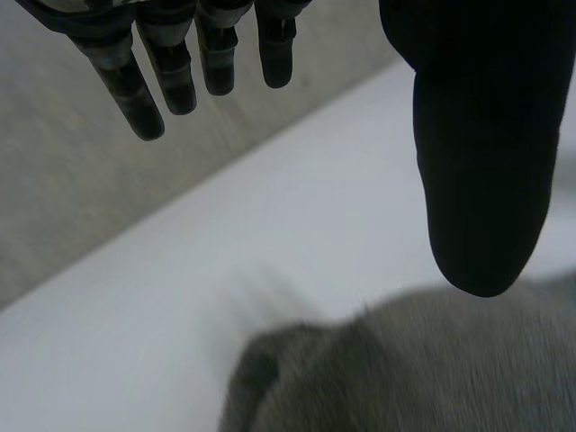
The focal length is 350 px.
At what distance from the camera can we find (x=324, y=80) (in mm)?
792

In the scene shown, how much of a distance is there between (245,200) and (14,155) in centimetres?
38.4

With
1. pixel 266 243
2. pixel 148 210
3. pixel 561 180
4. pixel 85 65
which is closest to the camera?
pixel 561 180

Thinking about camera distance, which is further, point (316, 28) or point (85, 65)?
point (316, 28)

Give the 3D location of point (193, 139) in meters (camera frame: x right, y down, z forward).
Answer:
(-0.188, -0.157, 0.698)

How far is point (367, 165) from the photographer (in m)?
0.499

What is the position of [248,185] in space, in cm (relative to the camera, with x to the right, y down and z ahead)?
(-6.9, -5.7, 61.1)

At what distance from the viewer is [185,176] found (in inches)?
28.06

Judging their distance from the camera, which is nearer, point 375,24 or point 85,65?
point 85,65

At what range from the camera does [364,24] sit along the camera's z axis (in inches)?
31.21

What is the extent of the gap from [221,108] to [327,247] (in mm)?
440

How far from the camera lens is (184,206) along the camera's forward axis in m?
0.658

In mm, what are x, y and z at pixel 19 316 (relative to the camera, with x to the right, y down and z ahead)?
(-443, 160, 576)

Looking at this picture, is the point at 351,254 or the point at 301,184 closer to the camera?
the point at 351,254

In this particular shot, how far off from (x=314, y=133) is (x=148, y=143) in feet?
1.034

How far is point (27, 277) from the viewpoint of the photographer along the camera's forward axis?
0.633 meters

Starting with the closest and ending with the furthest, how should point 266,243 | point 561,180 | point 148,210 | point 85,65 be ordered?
1. point 561,180
2. point 266,243
3. point 85,65
4. point 148,210

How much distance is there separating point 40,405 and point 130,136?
44.2cm

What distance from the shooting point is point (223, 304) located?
1.254 ft

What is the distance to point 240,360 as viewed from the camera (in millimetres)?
311

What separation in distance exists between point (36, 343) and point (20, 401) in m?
0.105

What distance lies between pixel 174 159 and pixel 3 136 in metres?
0.267

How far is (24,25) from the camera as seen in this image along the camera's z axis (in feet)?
1.737
